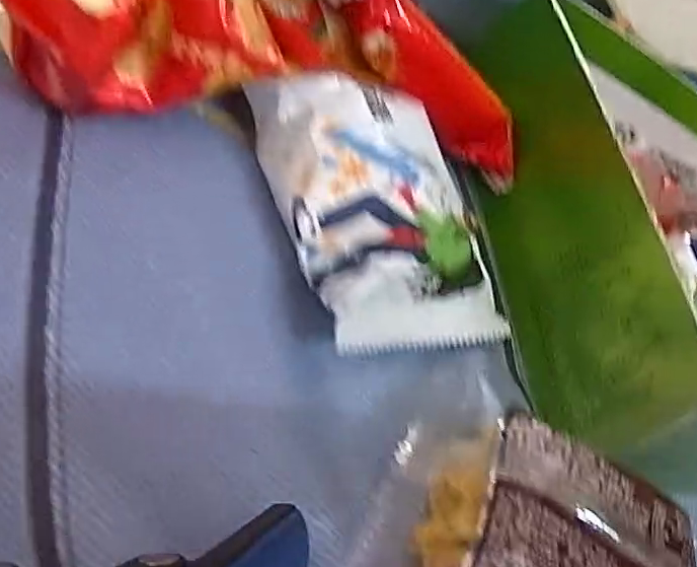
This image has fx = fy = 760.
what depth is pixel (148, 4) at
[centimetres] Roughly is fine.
About 18 cm
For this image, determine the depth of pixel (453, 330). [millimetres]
About 223 mm
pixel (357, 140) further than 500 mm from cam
No
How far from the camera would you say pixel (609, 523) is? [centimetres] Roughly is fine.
About 17 cm
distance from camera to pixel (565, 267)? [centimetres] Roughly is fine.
About 25 cm
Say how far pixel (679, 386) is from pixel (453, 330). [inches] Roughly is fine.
About 3 in
